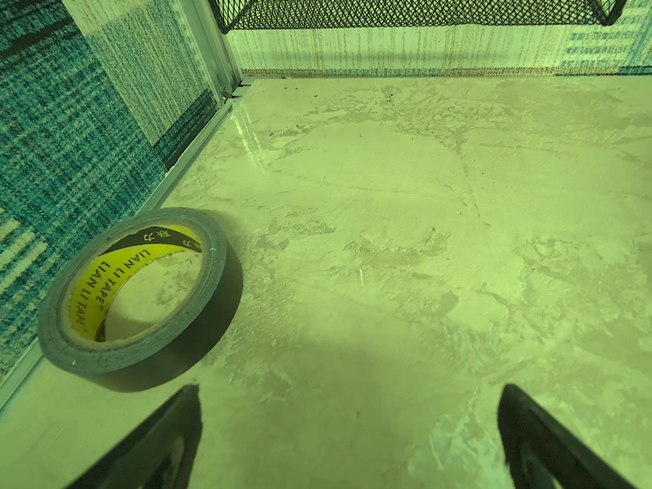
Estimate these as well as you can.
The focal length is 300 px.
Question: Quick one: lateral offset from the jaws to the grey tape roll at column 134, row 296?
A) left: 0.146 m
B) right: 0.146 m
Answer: A) left: 0.146 m

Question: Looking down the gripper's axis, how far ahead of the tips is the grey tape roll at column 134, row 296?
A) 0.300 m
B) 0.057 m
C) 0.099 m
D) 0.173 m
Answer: C) 0.099 m

